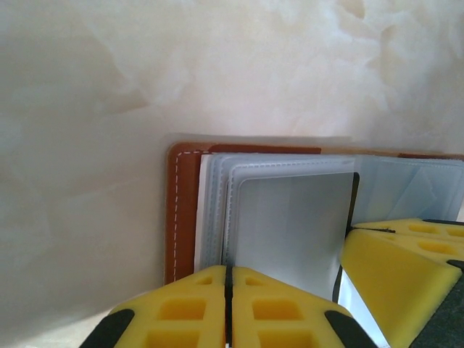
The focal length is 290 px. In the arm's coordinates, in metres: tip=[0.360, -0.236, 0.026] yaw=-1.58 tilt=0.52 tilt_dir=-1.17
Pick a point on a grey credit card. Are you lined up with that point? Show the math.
Grey credit card: at (290, 232)
Where the gripper would land: (216, 265)
Gap right in the image: about 0.031 m
Gap up in the image: about 0.007 m
Image right, in the arm's axes = (cos(yaw), sin(yaw)) = (cos(-1.58), sin(-1.58)) = (-0.009, -1.000)
Image up, in the arm's axes = (-sin(yaw), cos(yaw)) = (1.000, -0.009)
Move = gap right * image right + gap up * image up = 0.031 * (-0.009, -1.000) + 0.007 * (1.000, -0.009) = (0.007, -0.031) m
New position = tip + move = (0.360, -0.236) + (0.007, -0.031) = (0.367, -0.267) m
Distance to move = sqrt(0.007^2 + (-0.031)^2) = 0.032 m
Lined up (within 0.02 m)? 0.032 >= 0.02, so no
